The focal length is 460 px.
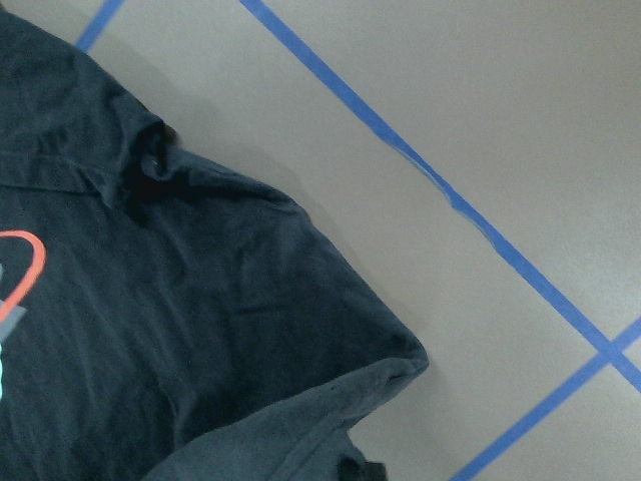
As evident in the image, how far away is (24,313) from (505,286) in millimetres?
327

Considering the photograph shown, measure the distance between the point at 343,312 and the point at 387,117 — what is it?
13.1 centimetres

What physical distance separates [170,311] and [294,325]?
83mm

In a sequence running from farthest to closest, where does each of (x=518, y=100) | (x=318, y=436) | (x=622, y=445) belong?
(x=622, y=445) > (x=518, y=100) > (x=318, y=436)

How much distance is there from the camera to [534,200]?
0.985ft

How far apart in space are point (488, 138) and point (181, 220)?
209 millimetres

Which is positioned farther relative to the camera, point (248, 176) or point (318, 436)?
point (248, 176)

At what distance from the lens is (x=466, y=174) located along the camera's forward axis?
302mm

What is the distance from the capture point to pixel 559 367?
313mm

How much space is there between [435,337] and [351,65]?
19.1cm

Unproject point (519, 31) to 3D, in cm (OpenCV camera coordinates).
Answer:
(12.3, -12.9, 28.7)

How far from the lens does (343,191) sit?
31.3 cm

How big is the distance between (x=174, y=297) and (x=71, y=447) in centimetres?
12.2

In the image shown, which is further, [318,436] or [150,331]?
[150,331]

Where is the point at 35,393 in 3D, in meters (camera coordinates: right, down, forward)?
(-0.195, 0.105, 0.314)

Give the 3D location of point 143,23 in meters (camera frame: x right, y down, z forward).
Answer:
(-0.120, -0.145, 0.312)

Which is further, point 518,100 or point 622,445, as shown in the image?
point 622,445

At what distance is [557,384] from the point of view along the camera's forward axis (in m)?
0.314

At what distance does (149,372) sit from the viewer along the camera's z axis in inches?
12.11

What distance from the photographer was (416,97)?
11.78 inches

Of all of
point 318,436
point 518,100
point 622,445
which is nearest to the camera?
point 318,436

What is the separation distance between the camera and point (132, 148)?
0.296 meters

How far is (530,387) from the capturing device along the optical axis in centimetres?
31.6
